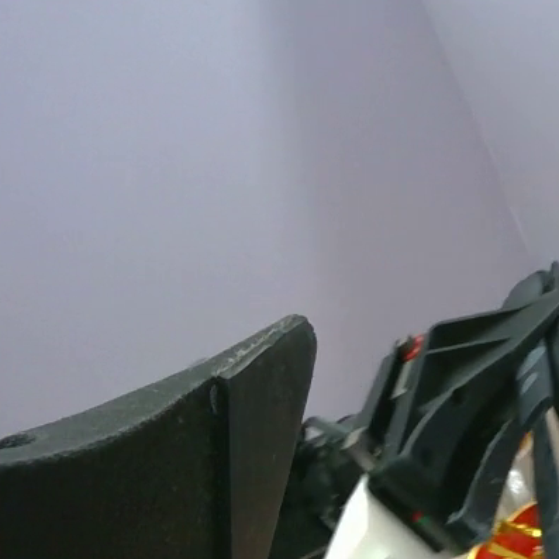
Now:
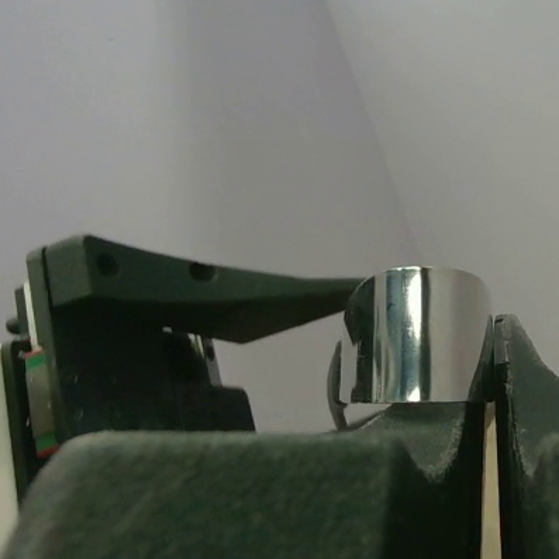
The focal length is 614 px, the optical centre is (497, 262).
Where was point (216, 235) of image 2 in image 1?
[313, 178]
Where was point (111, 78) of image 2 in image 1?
[207, 37]
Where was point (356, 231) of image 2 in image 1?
[440, 164]
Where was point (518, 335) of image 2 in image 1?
on the gripper
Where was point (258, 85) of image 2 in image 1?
[337, 29]
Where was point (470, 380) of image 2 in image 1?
on the gripper
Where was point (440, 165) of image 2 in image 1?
[516, 92]
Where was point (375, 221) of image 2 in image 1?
[456, 153]
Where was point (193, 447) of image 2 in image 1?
on the gripper
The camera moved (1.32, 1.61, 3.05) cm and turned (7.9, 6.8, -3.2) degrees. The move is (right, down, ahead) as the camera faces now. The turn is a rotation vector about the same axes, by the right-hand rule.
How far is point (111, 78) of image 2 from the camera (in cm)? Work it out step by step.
Same point in image 1: (207, 37)
Lens distortion: small
Corrected for the turn = (207, 37) rotated by (-7.9, -6.8, 3.2) degrees = (139, 100)
Parallax in x = 139 - 111 = 28 px
Pixels from centre = 139 - 497 = -358 px
Depth = (focal length · move right - pixels from centre · move ahead) / parallax = (614 · 1.32 - (-358) · 3.05) / 28 = (810.48 - (-1091.9)) / 28 = 1902.38 / 28 = 67.9 cm
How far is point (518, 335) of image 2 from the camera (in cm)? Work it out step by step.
Same point in image 1: it moves with the camera, so can't triangulate
Depth by eye ≈ 12.6 cm
